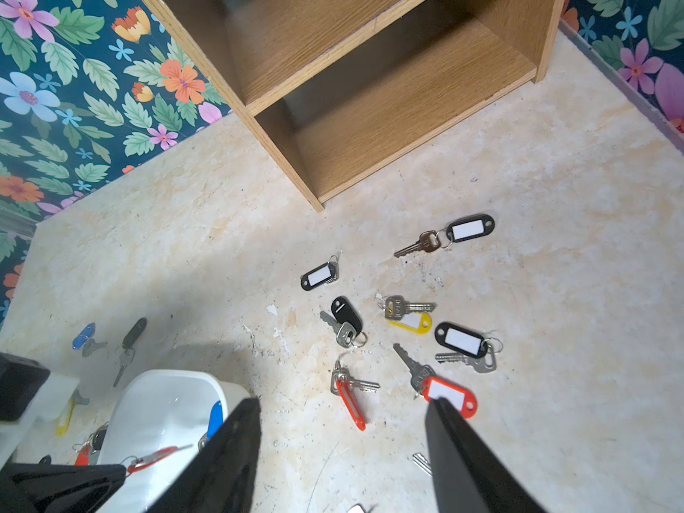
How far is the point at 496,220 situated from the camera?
1.024 ft

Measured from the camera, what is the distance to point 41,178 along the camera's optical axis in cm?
61.9

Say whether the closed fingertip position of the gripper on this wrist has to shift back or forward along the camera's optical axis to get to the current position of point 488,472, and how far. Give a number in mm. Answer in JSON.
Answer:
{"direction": "back", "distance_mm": 30}

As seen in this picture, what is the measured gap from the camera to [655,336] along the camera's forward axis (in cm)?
23.7

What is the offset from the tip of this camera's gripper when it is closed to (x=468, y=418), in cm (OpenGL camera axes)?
(11.3, -8.4, -16.3)

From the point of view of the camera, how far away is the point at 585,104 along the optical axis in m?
0.325

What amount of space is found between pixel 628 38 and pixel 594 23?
0.048 m

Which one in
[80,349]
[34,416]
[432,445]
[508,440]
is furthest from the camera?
[80,349]

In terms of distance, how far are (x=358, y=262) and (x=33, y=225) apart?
0.879 metres

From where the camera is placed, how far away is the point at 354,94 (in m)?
0.441

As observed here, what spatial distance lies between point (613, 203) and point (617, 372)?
14.6 cm

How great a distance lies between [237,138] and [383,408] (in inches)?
19.10

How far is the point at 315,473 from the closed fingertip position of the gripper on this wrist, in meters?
0.244

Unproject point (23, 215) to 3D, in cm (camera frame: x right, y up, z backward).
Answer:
(-78.9, 9.5, -68.7)

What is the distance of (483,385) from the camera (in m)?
0.265

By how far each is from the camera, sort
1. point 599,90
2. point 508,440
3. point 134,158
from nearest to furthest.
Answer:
1. point 508,440
2. point 599,90
3. point 134,158

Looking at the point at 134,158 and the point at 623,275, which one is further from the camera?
the point at 134,158

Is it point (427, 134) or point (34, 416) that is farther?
point (427, 134)

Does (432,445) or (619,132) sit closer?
(432,445)

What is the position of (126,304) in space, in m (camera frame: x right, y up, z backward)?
(-0.365, -0.075, -0.476)

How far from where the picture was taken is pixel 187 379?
31.2 cm

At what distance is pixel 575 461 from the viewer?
228 millimetres

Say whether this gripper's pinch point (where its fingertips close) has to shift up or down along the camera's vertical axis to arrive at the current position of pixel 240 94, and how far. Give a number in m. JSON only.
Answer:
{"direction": "up", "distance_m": 0.183}

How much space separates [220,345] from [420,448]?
0.869 feet

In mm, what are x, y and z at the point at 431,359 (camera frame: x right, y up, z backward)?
(87, -94, -286)

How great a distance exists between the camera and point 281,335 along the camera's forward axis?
353 mm

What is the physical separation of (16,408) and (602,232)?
46.3 cm
